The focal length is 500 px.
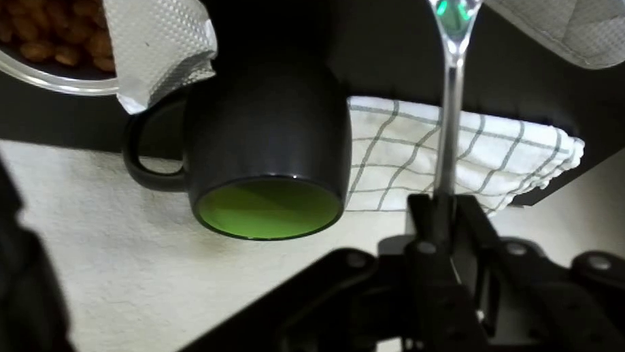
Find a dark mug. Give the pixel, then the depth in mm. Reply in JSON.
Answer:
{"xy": [268, 123], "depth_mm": 268}

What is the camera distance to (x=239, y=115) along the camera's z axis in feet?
0.89

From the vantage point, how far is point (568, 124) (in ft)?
1.39

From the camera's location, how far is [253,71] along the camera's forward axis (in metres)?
0.28

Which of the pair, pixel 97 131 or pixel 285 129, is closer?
pixel 285 129

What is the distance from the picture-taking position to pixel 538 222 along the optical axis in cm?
58.7

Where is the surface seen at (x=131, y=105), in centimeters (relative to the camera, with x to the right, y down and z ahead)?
(-9.0, -3.5, 25.7)

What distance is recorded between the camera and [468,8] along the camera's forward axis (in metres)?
0.15

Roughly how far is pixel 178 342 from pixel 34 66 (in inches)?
8.96

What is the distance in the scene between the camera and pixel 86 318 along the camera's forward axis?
1.238ft

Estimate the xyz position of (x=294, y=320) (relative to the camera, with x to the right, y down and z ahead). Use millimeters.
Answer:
(-3, 28, 99)

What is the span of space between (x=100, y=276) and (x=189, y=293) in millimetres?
67

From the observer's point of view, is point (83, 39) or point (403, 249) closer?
point (403, 249)

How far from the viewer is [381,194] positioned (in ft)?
1.57

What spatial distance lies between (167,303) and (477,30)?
0.997ft

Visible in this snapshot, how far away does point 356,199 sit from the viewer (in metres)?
0.47

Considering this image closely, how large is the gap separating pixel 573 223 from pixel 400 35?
0.42 meters

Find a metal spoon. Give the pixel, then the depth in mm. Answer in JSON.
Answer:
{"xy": [453, 83], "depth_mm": 155}

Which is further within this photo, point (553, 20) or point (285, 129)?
point (553, 20)
